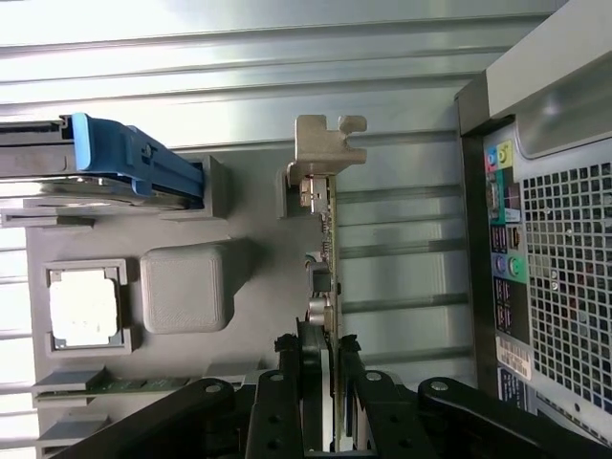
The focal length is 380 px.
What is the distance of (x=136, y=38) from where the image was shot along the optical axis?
10.57 inches

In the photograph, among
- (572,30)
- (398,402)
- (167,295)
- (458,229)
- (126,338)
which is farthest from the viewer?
(458,229)

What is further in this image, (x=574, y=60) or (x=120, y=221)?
(x=120, y=221)

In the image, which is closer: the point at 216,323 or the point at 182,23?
the point at 216,323

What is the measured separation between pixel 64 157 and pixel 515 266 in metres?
0.238

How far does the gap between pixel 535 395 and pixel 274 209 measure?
216mm

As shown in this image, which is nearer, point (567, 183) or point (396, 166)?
point (567, 183)

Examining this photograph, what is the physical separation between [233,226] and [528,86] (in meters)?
0.191

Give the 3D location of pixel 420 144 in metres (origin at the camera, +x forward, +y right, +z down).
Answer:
(0.272, 0.083, -0.065)

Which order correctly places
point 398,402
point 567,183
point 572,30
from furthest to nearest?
point 567,183 → point 572,30 → point 398,402

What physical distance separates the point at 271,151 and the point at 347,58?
0.287ft

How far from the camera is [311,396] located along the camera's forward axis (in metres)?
0.128

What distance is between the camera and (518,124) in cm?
21.5

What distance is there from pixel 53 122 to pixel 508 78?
0.207 m

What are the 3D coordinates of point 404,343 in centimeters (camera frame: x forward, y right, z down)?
(27.5, 7.2, 8.0)

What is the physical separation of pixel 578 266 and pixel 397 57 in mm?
182

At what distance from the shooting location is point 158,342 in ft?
0.867

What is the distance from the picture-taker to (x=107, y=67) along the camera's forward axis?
269 millimetres

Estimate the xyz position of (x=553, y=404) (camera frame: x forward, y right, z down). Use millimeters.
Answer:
(210, 140, 96)

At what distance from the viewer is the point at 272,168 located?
0.871 feet

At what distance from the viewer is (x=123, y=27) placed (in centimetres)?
26.8

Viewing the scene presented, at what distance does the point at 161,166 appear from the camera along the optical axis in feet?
0.514

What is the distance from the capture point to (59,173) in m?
0.114
